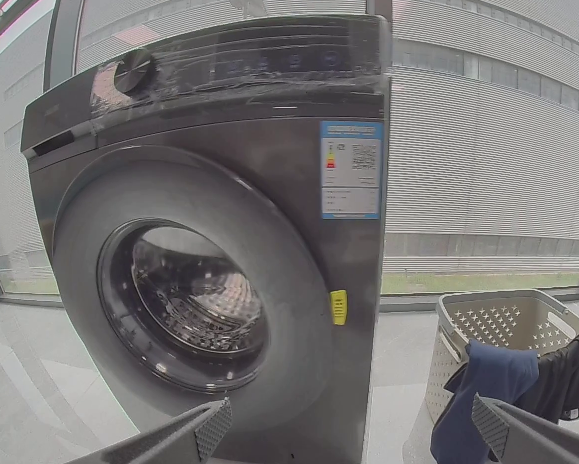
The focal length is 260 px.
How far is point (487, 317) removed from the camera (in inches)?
21.94

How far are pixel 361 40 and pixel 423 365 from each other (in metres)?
0.93

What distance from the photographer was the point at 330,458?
44.8cm

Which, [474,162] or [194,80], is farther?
[474,162]

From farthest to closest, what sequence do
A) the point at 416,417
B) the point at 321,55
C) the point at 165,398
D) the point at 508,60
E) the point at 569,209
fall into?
the point at 569,209, the point at 508,60, the point at 416,417, the point at 165,398, the point at 321,55

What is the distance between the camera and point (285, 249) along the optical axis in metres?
0.28

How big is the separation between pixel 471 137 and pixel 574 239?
926 mm

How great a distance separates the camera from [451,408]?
1.161 feet

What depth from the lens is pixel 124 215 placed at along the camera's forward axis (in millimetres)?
328

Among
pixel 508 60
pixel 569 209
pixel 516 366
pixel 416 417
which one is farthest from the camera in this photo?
pixel 569 209

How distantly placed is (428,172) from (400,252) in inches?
14.95

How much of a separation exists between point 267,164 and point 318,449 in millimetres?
563

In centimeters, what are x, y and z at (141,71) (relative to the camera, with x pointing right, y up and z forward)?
(-18.5, 19.6, 28.2)

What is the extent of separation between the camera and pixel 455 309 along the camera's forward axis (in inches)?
21.98

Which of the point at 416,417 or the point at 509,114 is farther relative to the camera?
the point at 509,114

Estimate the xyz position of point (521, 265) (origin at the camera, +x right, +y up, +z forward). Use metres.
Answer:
(1.219, -0.139, 1.019)

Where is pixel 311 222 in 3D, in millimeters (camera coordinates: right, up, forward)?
(26, 11, 305)

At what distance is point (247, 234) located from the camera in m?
0.29

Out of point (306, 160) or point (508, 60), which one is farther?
point (508, 60)

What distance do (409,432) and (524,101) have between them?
142.0cm

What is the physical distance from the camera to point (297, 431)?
42.5 cm

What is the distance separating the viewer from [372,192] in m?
0.28

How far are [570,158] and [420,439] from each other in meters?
1.50
